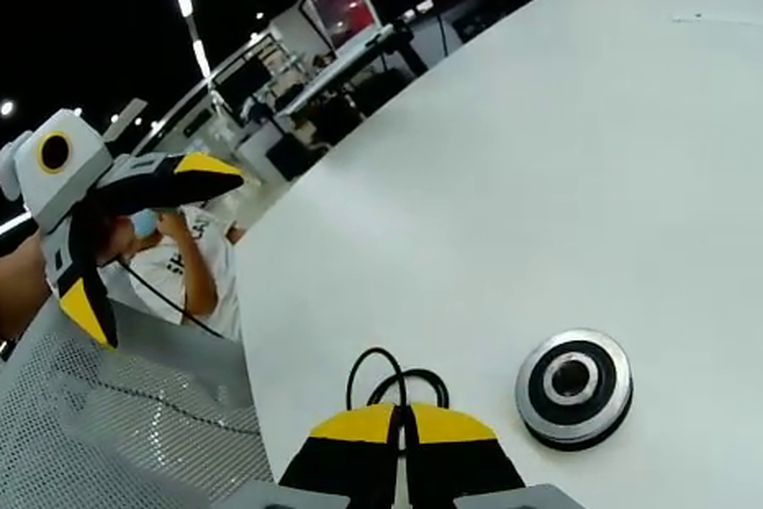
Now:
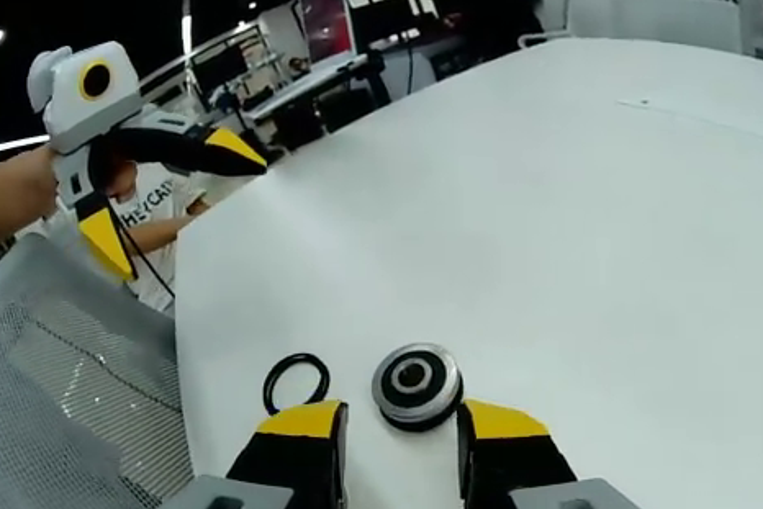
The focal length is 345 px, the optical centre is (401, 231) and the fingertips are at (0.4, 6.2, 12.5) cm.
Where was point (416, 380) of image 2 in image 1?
[578, 385]
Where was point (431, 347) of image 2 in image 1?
[585, 334]
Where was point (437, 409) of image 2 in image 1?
[611, 420]
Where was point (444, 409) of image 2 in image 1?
[617, 417]
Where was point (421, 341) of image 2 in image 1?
[560, 325]
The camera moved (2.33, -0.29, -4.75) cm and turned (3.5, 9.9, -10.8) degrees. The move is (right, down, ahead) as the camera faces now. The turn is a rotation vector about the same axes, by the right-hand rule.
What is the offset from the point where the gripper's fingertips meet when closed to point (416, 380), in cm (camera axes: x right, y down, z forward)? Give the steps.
Match in image 1: (578, 385)
Lens distortion: too large to triangulate
Depth ≈ 14.7 cm
Right of the camera ≈ 0.7 cm
Down from the camera ≈ 6.8 cm
From the fingertips = (right, down, depth) - fingertips = (0.7, 6.8, 14.7) - (0.4, 6.2, 12.5) = (0.3, 0.6, 2.2) cm
Would the fingertips close on that exact spot? no
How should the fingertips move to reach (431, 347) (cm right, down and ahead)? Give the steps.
Match in image 1: (585, 334)
Lens distortion: too large to triangulate
Depth ≈ 16.0 cm
Right of the camera ≈ 1.5 cm
Down from the camera ≈ 5.6 cm
From the fingertips = (right, down, depth) - fingertips = (1.5, 5.6, 16.0) - (0.4, 6.2, 12.5) = (1.1, -0.6, 3.5) cm
Would the fingertips close on that exact spot? no
